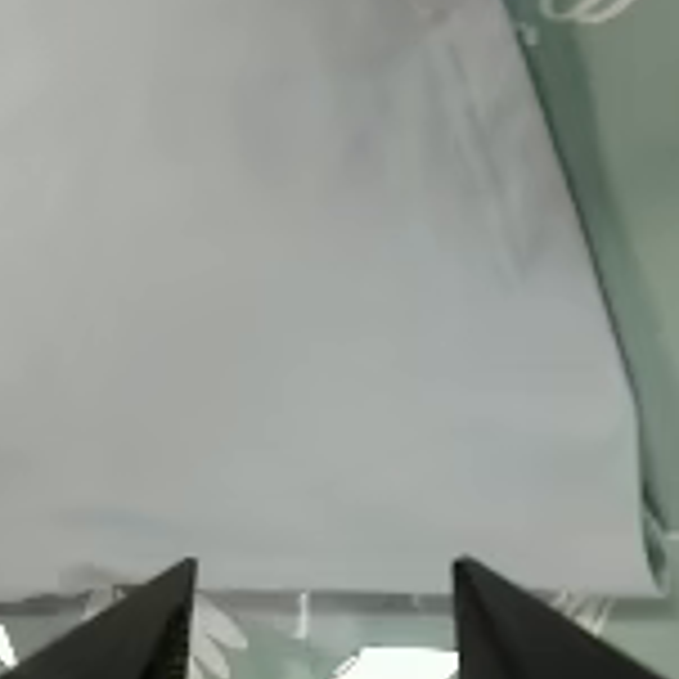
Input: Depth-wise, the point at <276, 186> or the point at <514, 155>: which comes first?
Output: The point at <514, 155> sits closer.
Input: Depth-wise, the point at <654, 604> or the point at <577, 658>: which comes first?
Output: The point at <577, 658> sits closer.
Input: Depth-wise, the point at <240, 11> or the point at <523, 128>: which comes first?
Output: The point at <523, 128> sits closer.
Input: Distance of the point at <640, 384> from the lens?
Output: About 0.236 meters.
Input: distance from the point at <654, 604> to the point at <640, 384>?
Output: 0.058 meters or so.
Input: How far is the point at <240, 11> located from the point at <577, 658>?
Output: Roughly 0.188 meters.
